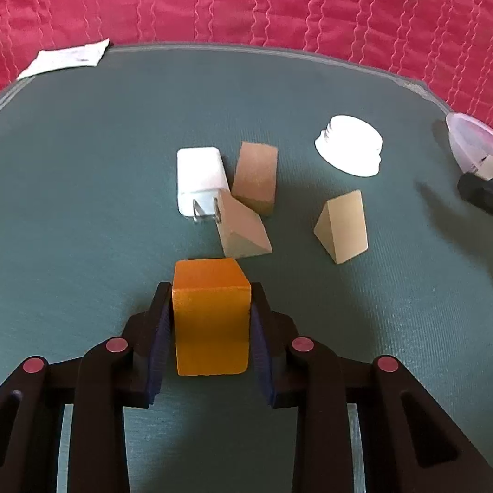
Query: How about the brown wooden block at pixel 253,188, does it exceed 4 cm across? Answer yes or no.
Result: No
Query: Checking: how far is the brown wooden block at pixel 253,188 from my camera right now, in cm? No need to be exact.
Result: The camera is 18 cm from the brown wooden block at pixel 253,188.
